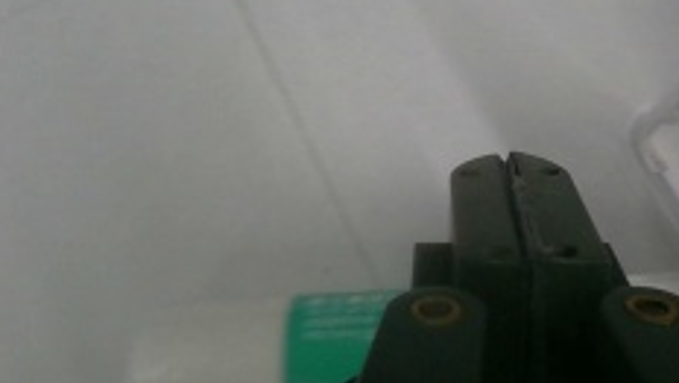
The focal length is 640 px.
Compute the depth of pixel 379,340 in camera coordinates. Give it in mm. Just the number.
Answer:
66
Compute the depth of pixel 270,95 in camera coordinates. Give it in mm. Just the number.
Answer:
152
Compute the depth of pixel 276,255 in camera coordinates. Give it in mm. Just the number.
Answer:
140
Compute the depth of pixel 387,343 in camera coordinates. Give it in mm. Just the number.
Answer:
66
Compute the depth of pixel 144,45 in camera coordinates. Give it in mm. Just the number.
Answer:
161
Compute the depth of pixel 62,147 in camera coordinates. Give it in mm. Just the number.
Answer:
157
